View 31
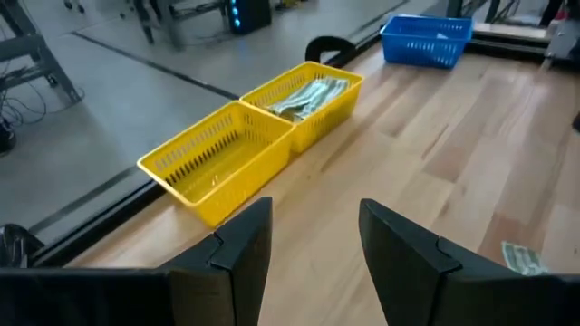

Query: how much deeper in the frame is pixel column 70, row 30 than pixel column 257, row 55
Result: 90.6 centimeters
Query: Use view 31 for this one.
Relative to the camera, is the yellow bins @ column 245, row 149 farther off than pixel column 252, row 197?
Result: Yes
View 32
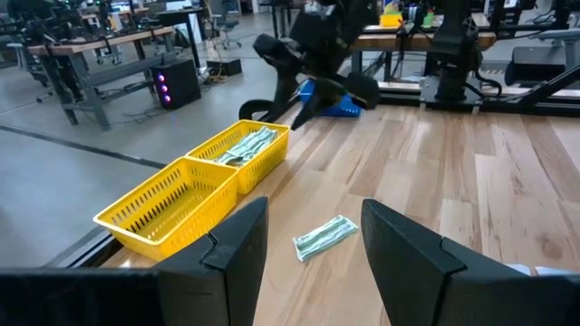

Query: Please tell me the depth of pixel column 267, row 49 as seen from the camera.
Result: 41.0 centimeters
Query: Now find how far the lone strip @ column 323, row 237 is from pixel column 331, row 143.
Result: 25.8 centimeters
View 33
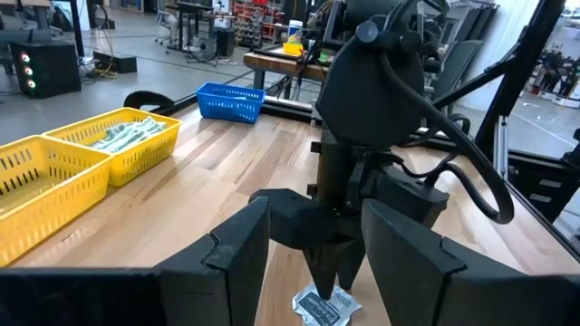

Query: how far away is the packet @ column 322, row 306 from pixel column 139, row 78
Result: 419.1 centimeters
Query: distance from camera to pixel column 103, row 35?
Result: 455.3 centimeters
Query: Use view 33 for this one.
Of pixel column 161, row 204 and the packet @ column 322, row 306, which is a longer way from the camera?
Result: Pixel column 161, row 204
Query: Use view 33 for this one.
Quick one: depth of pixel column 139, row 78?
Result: 374.3 centimeters
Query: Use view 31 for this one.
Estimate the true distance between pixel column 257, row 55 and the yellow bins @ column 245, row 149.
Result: 273.0 centimeters
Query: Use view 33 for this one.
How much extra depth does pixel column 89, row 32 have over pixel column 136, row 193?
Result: 402.0 centimeters
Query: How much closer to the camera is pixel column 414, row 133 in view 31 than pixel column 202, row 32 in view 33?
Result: 417.3 centimeters
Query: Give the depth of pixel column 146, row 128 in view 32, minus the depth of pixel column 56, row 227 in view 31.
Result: 163.1 centimeters
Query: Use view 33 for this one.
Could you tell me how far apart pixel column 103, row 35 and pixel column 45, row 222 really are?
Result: 546.2 centimeters
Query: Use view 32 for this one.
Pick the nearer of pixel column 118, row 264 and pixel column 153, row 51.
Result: Pixel column 118, row 264
